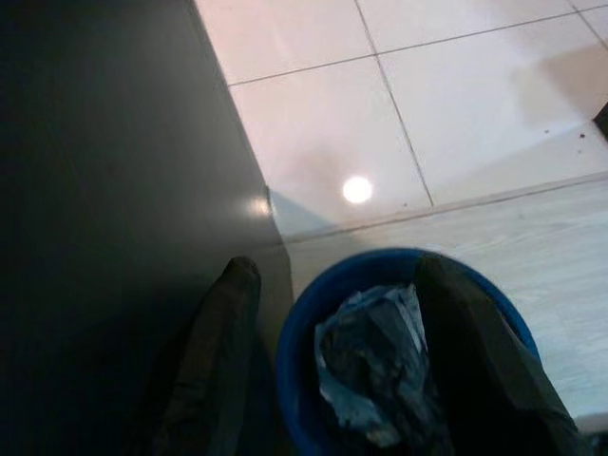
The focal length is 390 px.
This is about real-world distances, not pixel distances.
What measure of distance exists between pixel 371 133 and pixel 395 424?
2.157 ft

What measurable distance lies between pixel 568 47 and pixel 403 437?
1.060m

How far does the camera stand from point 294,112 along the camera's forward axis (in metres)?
0.999

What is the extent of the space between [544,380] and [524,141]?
975 mm

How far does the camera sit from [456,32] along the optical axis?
1067 mm

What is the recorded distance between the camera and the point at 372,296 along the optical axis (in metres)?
0.554

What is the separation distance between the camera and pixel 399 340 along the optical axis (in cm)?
52.3

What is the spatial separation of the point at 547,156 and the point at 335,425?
0.746 meters

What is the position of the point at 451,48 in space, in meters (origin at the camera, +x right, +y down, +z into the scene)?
(0.395, -0.491, 1.050)

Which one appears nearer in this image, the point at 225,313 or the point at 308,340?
the point at 225,313

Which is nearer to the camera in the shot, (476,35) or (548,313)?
(548,313)

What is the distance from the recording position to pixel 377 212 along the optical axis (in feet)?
2.792

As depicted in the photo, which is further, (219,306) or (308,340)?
(308,340)

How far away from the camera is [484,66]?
3.306ft

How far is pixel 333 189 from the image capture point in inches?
34.96

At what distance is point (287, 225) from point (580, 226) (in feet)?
1.979

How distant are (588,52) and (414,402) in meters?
1.026

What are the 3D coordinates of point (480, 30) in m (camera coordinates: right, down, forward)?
(0.481, -0.550, 1.066)

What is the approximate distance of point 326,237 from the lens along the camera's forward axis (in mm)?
843

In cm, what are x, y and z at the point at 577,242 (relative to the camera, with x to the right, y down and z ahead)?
(53.5, 2.8, 76.1)

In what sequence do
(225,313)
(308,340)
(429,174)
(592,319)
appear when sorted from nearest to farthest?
1. (225,313)
2. (308,340)
3. (592,319)
4. (429,174)

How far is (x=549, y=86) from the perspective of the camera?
0.954 m

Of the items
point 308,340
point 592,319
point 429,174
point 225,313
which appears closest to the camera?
point 225,313
